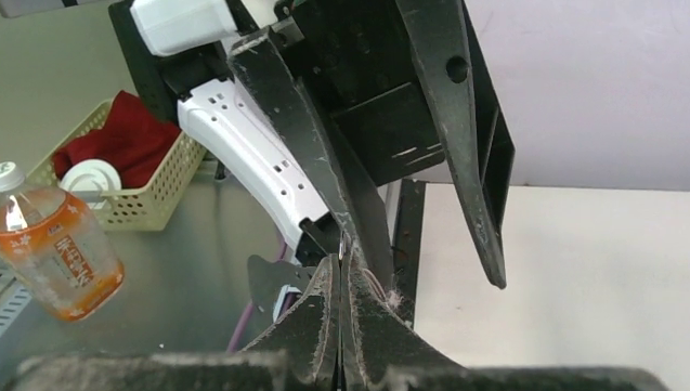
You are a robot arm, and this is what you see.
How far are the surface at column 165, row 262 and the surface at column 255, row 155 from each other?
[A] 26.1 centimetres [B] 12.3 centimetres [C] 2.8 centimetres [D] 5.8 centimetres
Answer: [A]
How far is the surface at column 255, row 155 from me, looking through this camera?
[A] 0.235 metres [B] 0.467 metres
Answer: [B]
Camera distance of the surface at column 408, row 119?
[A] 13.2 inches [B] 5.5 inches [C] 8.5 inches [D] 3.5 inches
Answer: [C]
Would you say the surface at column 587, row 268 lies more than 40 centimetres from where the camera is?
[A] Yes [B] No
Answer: [A]
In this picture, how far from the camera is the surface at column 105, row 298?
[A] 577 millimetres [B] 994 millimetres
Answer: [A]
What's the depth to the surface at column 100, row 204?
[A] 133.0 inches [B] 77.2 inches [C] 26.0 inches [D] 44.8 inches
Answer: [C]
